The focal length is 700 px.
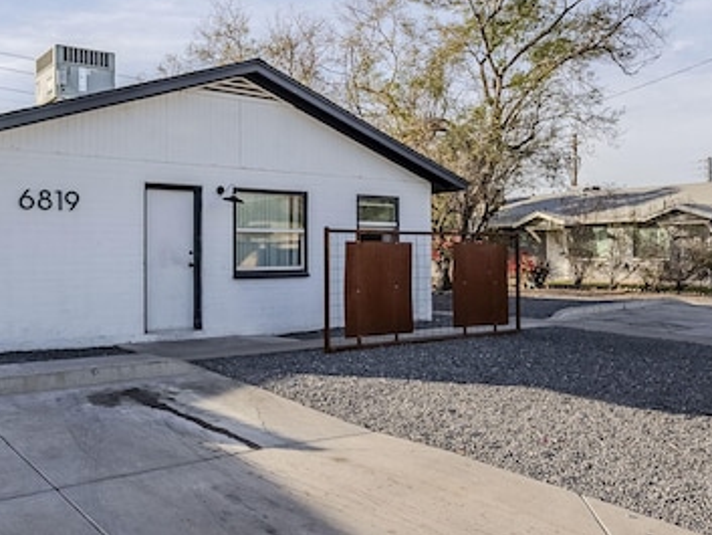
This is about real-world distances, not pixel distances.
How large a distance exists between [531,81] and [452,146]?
3.54 metres

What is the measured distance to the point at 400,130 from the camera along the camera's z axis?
75.4ft

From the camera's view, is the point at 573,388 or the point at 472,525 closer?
the point at 472,525

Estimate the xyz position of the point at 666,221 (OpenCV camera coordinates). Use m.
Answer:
(11.15, -1.76, 26.58)

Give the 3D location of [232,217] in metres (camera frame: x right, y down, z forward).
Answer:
(-1.78, -0.73, 10.02)

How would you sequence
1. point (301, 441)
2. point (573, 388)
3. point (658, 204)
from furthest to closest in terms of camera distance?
point (658, 204) > point (573, 388) > point (301, 441)

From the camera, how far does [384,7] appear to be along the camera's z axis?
23.6 m

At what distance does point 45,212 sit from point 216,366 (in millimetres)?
2891

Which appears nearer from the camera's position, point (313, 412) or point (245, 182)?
point (313, 412)

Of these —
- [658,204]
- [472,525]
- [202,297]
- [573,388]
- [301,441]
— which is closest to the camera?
[472,525]

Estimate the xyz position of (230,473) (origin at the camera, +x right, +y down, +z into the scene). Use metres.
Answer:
(-0.80, 1.29, 4.53)

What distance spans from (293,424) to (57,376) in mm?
2689

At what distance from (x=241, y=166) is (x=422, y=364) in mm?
3933

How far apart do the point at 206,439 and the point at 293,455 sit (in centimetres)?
73

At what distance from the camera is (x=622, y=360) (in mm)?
9131

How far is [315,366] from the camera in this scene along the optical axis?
320 inches

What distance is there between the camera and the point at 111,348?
344 inches

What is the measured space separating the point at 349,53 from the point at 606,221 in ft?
37.8

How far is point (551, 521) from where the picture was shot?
3.97 m

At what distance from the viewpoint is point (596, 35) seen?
74.4 feet

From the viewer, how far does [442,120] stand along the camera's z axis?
22672mm

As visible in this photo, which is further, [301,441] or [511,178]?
[511,178]

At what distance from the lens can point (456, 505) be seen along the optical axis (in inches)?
164
